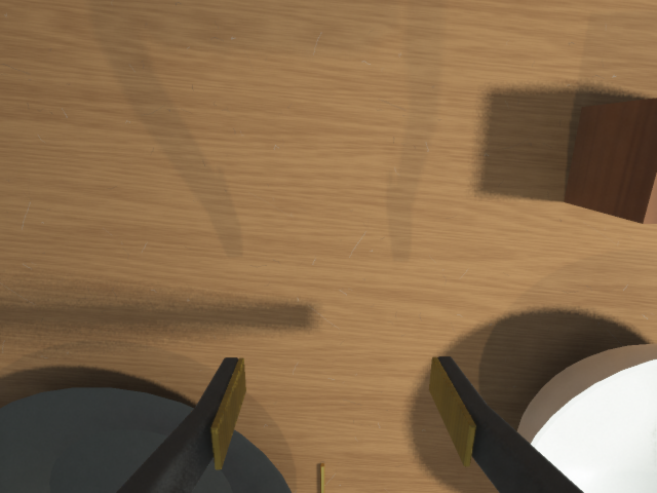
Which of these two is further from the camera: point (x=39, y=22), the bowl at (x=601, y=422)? bowl at (x=601, y=422)
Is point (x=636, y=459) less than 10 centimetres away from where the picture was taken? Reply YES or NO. NO
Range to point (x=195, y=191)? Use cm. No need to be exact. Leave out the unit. 16
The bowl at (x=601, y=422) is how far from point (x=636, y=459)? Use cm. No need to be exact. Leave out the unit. 4
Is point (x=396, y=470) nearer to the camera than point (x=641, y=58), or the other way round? point (x=641, y=58)
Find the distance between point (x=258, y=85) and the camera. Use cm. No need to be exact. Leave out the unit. 15
